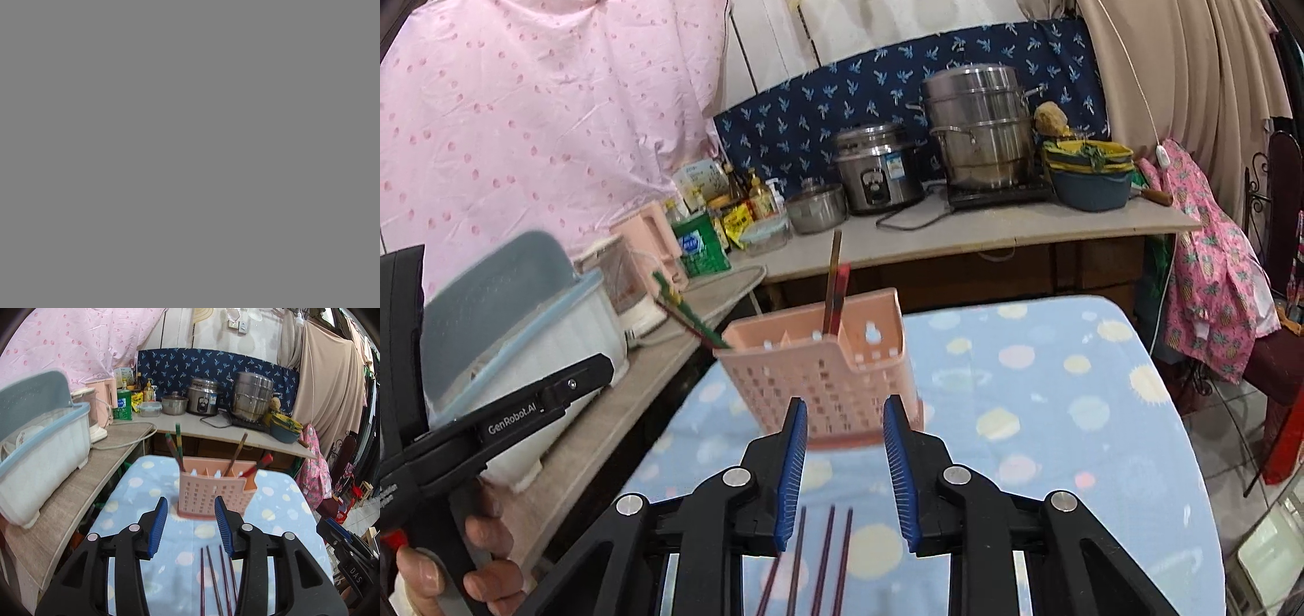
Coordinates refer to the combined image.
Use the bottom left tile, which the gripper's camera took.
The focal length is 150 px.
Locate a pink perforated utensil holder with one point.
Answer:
(212, 495)

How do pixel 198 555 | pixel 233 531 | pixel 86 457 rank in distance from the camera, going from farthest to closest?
pixel 86 457
pixel 198 555
pixel 233 531

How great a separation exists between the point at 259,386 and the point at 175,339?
2.879 feet

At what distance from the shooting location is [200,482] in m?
0.288

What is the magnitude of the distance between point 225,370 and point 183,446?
29.29 inches

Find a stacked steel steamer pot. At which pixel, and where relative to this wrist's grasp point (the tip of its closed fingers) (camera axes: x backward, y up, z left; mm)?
[253, 397], offset (-645, 433, -386)

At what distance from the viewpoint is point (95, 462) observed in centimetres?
40.3

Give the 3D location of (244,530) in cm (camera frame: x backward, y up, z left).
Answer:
(-7.3, -3.9, -3.1)

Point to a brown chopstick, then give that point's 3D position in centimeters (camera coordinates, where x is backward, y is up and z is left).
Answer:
(236,454), at (-32.6, 1.6, -10.6)

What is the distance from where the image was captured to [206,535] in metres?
0.317

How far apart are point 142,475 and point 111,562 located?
30.8 cm

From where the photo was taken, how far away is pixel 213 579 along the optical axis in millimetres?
225

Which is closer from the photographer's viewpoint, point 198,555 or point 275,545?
point 275,545

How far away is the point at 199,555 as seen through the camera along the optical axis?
27.3 centimetres

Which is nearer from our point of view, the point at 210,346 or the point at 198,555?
the point at 198,555

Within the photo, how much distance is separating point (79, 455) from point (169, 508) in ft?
0.991

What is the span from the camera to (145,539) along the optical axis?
71 millimetres

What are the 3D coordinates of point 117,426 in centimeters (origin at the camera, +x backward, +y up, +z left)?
(-65.2, 17.3, 36.6)

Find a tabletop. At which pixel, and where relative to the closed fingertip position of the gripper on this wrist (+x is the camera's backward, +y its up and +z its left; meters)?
[280,509], offset (-0.261, -0.121, -0.292)

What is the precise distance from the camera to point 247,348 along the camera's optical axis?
95.1 cm

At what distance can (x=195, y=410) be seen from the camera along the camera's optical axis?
970mm

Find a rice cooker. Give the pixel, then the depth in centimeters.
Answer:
[204,397], 90.4 centimeters
